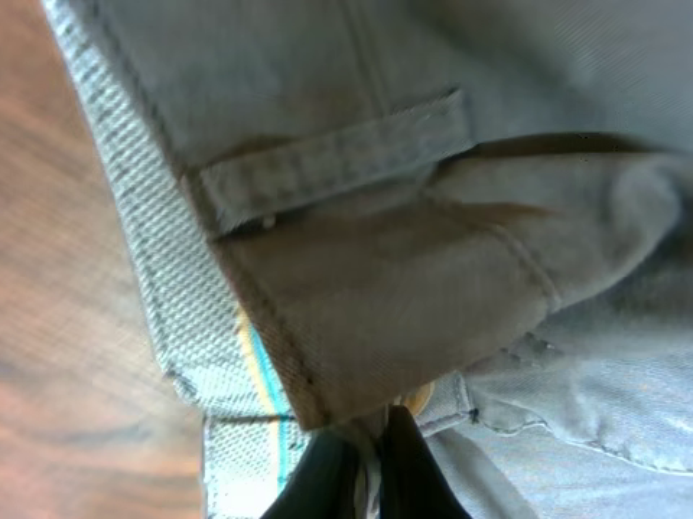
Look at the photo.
Input: i need the depth for pixel (654, 32)
(A) 3.0 centimetres (B) 8.7 centimetres (C) 5.1 centimetres
Output: B
Input: Which is nearer to us in this shot, pixel (215, 51) or pixel (44, 287)?
(A) pixel (215, 51) (B) pixel (44, 287)
Output: A
Input: Do you think pixel (399, 479) or pixel (542, 300) is closer to the camera?
(A) pixel (399, 479) (B) pixel (542, 300)
Output: A
Input: For the log: distance between pixel (399, 479) and pixel (542, 300)?
(A) 0.7 centimetres (B) 1.4 centimetres (C) 2.8 centimetres (D) 5.8 centimetres
Output: D
Input: Can you tell how far pixel (146, 307) is from the camera?
(A) 20.8 centimetres (B) 11.0 centimetres
Output: B
Input: Estimate, in the real 3D scene, the distance from pixel (146, 307) to pixel (599, 312).
(A) 10.8 centimetres (B) 22.0 centimetres
Output: A
Input: Tell me the distance between the camera and pixel (599, 312).
(A) 23.8 centimetres (B) 11.2 centimetres
Output: B
Input: Judging from the image, how far is pixel (215, 51) from pixel (44, 287)?
(A) 6.8 centimetres (B) 9.5 centimetres (C) 4.8 centimetres
Output: A
